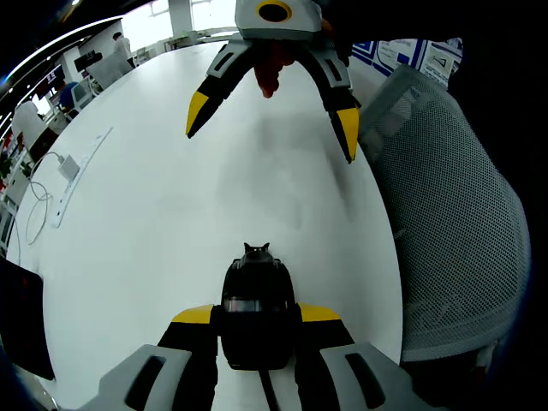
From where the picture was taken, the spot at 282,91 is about 37.1 cm away.
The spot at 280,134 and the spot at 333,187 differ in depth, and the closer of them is the spot at 333,187.
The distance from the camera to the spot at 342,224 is 20.8 cm.
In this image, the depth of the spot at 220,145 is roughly 26.4 cm.
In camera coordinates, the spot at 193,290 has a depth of 16.7 cm.
